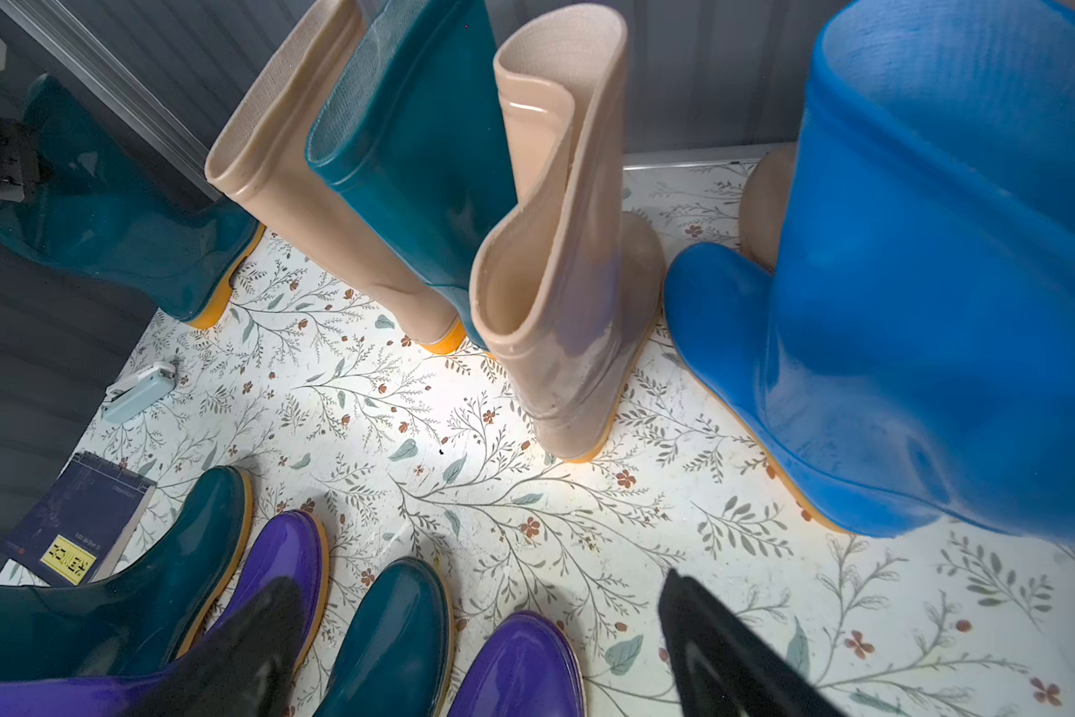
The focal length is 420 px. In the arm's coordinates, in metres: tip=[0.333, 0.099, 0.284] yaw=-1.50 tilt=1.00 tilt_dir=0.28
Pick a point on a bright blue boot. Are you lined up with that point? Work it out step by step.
Bright blue boot: pixel (908, 321)
Spot straight below the gripper: (597, 610)
Gap right in the picture ≈ 0.132 m
Gap up in the picture ≈ 0.080 m
Picture right, in the arm's axes = (cos(yaw), sin(yaw)) = (cos(-1.50), sin(-1.50)) = (0.071, -0.997)
Picture up, in the arm's axes = (-sin(yaw), cos(yaw)) = (0.997, 0.071)
Move = gap right * picture right + gap up * picture up = 0.132 * (0.071, -0.997) + 0.080 * (0.997, 0.071) = (0.089, -0.126) m
Goal = tip + move = (0.333, 0.099) + (0.089, -0.126) = (0.422, -0.027) m
Length of the move = sqrt(0.089^2 + (-0.126)^2) = 0.154 m
Lined up (within 0.02 m)? 0.154 >= 0.02, so no
